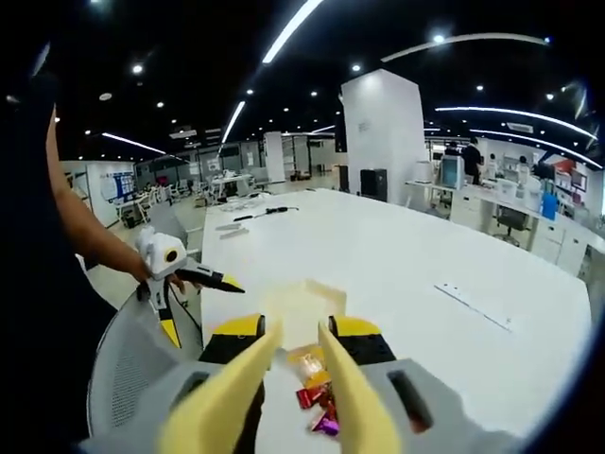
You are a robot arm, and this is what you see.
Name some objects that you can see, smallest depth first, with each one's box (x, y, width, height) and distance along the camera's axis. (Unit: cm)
- red wrapped candy: [296, 389, 18, 21], 21.7 cm
- beige tray: [261, 279, 86, 72], 44.0 cm
- gray mesh chair: [148, 202, 55, 59], 127.8 cm
- black speaker: [360, 169, 28, 33], 273.0 cm
- black speaker: [338, 166, 12, 27], 373.2 cm
- gray mesh chair: [250, 167, 20, 22], 594.2 cm

